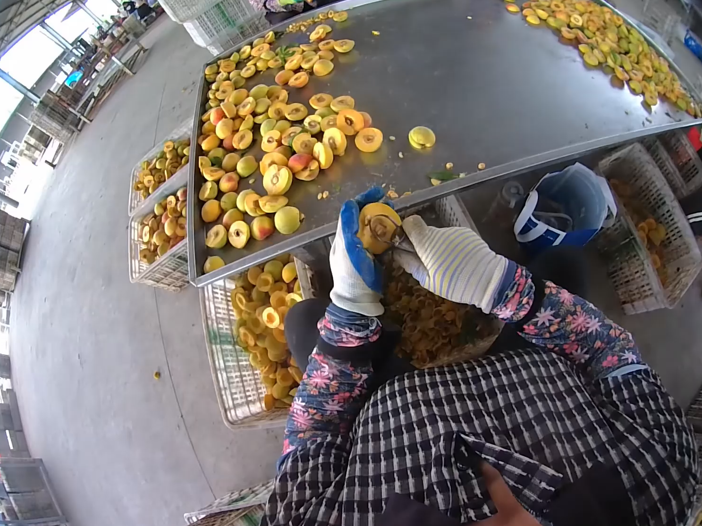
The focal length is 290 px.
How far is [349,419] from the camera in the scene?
0.345 m

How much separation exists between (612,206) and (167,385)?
75.51 inches

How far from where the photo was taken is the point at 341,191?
26.15 inches

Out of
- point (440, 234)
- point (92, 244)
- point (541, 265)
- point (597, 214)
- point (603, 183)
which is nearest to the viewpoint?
point (440, 234)

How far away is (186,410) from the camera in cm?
107.3

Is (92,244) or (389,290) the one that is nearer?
(389,290)

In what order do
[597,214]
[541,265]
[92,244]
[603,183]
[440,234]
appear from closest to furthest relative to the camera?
[440,234], [603,183], [597,214], [541,265], [92,244]

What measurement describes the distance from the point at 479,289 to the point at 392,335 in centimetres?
60.5

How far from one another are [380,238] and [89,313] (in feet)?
8.010

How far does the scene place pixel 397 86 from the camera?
0.720 m

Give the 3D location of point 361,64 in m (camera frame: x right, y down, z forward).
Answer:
(0.036, -0.650, 0.793)

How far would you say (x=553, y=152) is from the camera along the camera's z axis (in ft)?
1.661

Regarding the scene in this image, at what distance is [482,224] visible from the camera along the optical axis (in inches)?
37.56

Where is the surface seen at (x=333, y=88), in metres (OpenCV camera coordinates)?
(-0.054, -0.545, 0.791)

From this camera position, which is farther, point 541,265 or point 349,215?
point 541,265

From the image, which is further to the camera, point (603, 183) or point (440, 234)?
point (603, 183)

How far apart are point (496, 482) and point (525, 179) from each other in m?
0.896

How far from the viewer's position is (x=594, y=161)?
655 millimetres

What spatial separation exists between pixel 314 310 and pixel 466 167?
0.458m

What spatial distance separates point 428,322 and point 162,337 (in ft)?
4.244

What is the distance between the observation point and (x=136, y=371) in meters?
1.213

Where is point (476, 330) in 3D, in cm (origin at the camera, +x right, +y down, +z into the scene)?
(38.3, 20.4, 81.3)

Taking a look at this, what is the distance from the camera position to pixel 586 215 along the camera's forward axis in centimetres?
71.6
